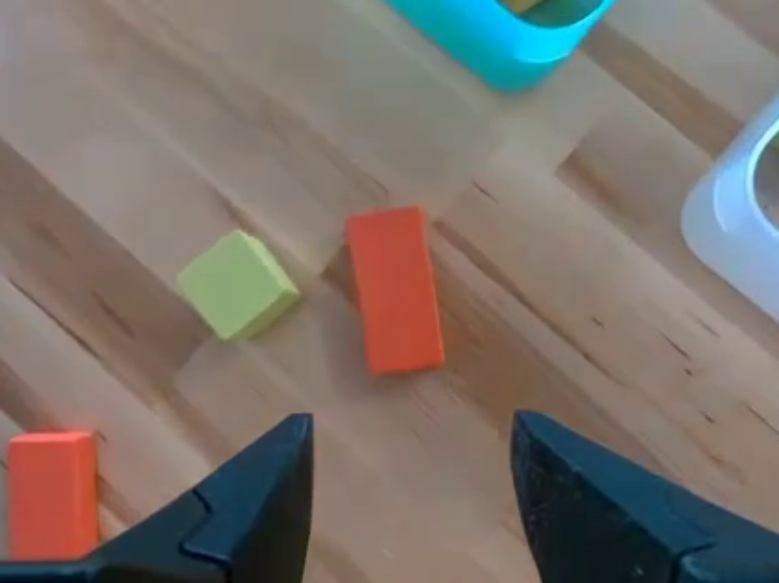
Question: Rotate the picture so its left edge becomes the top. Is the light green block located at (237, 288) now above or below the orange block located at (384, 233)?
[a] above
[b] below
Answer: a

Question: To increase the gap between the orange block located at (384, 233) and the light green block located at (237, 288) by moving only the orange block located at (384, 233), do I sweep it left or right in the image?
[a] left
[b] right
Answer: b

